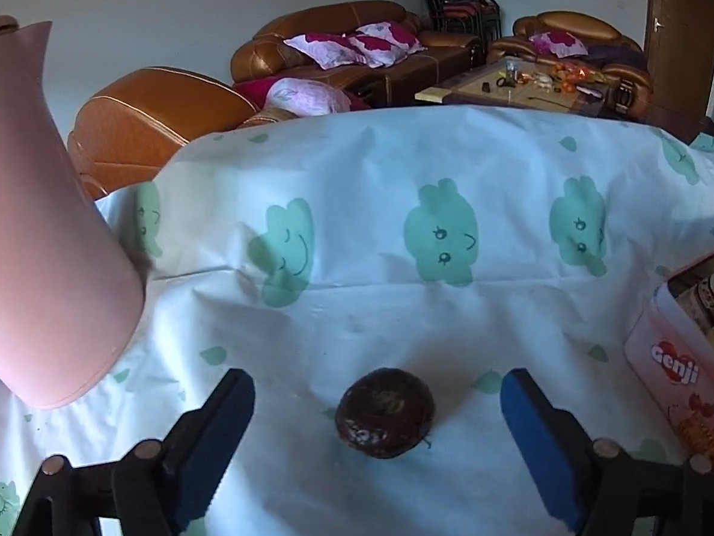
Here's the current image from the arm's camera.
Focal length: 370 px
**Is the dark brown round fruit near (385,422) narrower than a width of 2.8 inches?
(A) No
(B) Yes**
(B)

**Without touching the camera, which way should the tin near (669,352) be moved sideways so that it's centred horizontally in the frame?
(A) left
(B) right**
(A)

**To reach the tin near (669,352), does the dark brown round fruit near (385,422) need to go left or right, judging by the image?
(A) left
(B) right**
(B)

